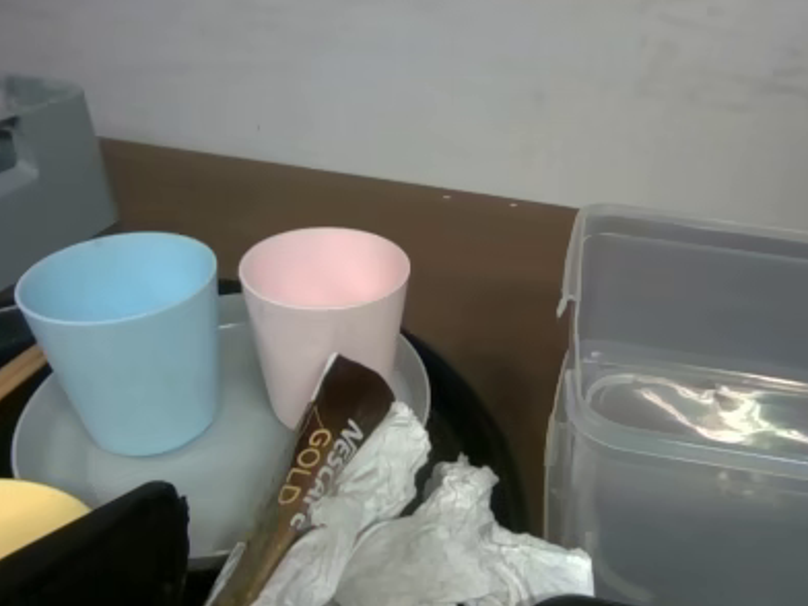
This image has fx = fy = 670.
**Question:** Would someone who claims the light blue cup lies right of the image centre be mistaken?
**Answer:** Yes

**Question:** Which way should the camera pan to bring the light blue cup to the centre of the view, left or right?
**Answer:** Left

